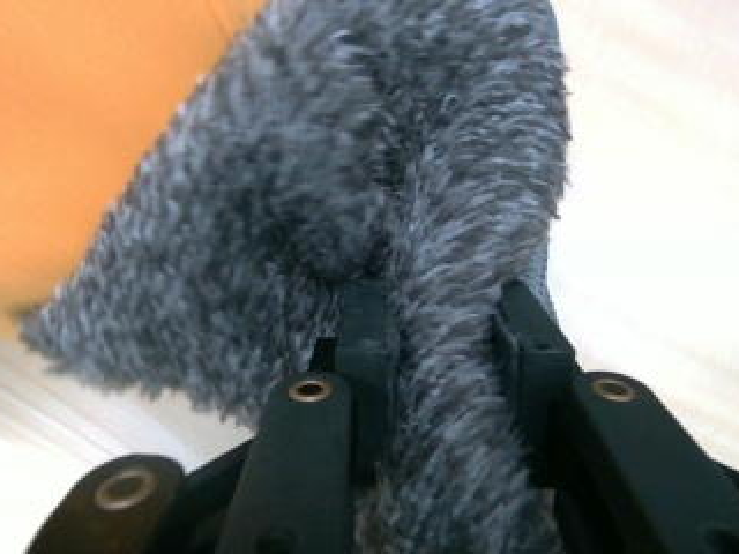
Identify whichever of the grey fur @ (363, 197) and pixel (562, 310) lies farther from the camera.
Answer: pixel (562, 310)
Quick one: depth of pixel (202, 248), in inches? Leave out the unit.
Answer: 4.2
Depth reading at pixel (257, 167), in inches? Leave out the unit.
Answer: 3.9
